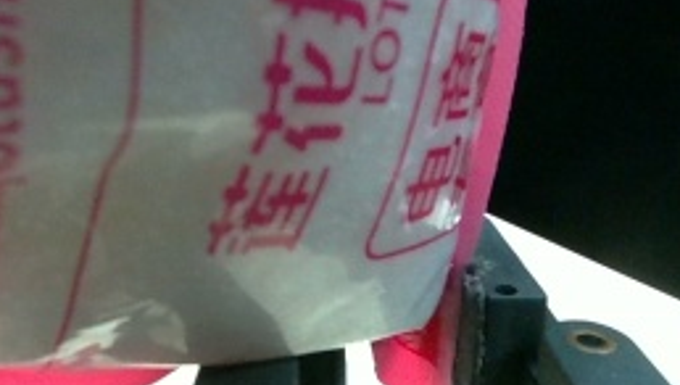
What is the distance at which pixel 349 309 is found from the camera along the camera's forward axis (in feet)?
0.226

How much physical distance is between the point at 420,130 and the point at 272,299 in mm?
24

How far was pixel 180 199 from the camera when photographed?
0.170 feet

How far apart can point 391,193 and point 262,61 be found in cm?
2.2

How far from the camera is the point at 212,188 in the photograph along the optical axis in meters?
0.052

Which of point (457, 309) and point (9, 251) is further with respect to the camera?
point (457, 309)

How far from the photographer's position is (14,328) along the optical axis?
0.053m

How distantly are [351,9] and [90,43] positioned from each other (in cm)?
2.1

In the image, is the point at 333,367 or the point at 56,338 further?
the point at 333,367

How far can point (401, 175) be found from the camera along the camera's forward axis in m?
0.061

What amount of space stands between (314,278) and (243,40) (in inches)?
1.12

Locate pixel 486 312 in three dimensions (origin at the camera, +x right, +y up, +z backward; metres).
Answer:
(0.018, -0.015, -0.071)

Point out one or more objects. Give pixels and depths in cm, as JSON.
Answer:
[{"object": "pink packet", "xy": [112, 133], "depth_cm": 4.6}]

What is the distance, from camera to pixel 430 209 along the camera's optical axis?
6.7 centimetres

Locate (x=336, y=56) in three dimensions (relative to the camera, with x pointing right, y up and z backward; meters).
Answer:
(0.000, 0.012, -0.050)

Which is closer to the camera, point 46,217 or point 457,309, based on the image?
point 46,217

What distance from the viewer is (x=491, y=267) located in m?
0.079

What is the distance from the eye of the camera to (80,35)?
0.042m
